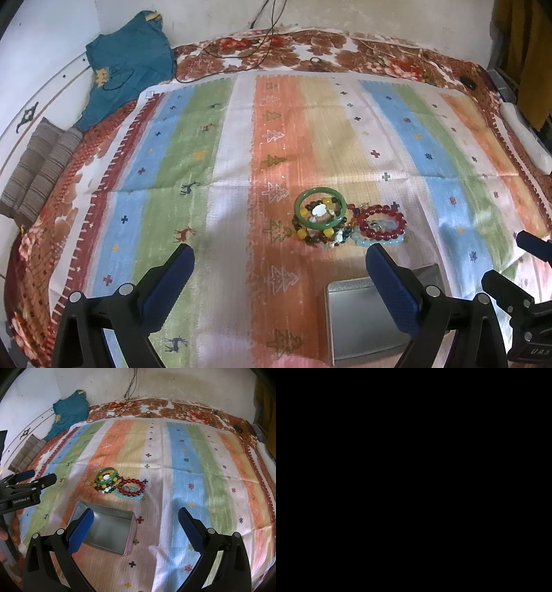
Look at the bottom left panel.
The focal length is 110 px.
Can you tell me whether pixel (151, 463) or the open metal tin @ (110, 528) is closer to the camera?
The open metal tin @ (110, 528) is the nearer one.
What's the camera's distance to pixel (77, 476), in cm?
Looks like 35.2 cm.
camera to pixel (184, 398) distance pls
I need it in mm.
Estimated at 631 mm.
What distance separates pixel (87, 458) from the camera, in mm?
402 mm or so.
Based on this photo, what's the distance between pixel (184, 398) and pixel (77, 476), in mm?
I get 970 mm.
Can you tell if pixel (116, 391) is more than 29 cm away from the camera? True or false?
True.
